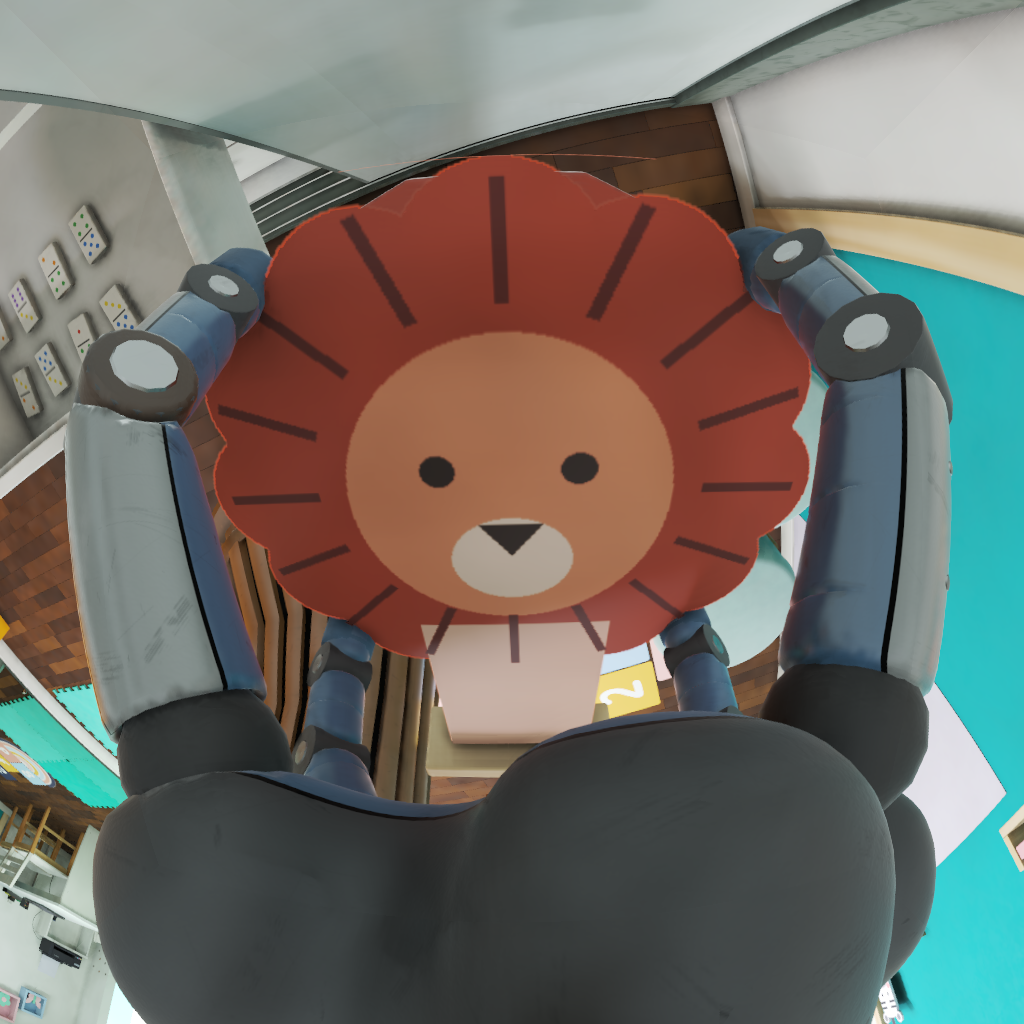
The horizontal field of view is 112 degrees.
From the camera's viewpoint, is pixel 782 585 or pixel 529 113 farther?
pixel 782 585

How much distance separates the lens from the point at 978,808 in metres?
0.549

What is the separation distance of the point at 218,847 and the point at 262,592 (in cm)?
97.0

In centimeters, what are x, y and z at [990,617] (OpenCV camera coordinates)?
(70.8, 15.6, 53.3)

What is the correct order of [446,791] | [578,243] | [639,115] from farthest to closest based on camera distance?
[446,791] > [639,115] > [578,243]

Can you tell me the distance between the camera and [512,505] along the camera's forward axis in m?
0.159

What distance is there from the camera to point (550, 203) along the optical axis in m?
0.104

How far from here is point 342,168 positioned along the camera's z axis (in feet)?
2.110

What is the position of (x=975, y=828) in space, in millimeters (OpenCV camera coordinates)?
(840, 574, 552)

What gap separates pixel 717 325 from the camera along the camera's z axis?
122mm

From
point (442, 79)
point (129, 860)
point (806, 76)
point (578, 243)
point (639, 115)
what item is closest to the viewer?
point (129, 860)

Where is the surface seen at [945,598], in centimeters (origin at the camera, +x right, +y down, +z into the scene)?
(5.6, 1.1, 5.0)

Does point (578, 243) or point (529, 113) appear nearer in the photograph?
point (578, 243)

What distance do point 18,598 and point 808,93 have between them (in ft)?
8.941

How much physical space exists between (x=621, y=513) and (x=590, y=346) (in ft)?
0.185

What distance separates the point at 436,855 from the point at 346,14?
39.4cm

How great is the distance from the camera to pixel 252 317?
112 millimetres

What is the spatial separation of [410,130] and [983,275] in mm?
747

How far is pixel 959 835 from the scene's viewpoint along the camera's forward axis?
0.599 metres

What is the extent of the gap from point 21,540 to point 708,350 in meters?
2.092

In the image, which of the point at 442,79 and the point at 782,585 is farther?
the point at 782,585

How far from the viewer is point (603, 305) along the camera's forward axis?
0.394ft

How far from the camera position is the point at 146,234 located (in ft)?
1.272
